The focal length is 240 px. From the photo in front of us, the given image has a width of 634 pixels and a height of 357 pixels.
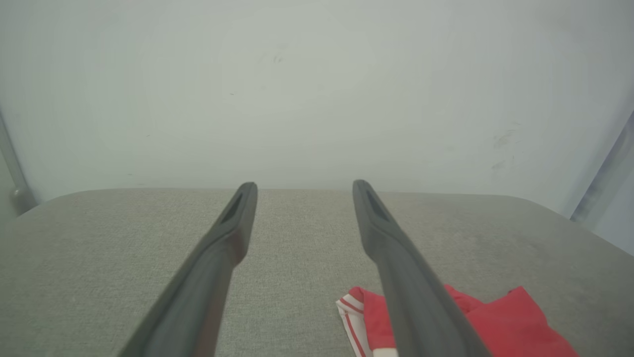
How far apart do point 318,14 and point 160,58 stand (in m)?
0.377

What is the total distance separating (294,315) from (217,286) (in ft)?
0.700

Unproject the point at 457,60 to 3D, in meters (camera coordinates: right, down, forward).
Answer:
(0.379, -0.294, 0.645)

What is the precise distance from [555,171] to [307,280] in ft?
3.569

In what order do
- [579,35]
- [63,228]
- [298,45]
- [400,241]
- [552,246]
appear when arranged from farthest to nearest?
[579,35], [298,45], [552,246], [63,228], [400,241]

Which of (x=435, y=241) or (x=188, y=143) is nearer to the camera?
(x=435, y=241)

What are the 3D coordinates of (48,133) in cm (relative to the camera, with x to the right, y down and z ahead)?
(-66.8, -9.1, 56.9)

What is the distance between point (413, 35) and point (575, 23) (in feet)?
1.690

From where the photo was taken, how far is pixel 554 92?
731 mm

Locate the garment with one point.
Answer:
(475,322)

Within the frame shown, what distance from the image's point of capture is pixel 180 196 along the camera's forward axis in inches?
17.43

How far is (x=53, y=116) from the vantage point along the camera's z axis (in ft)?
1.823

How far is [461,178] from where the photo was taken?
2.653 feet

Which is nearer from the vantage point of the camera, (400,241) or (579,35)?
(400,241)

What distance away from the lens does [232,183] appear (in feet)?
2.250

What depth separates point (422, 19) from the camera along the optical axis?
1.942 feet

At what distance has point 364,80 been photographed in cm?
63.0

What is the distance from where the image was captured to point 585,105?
0.772 metres
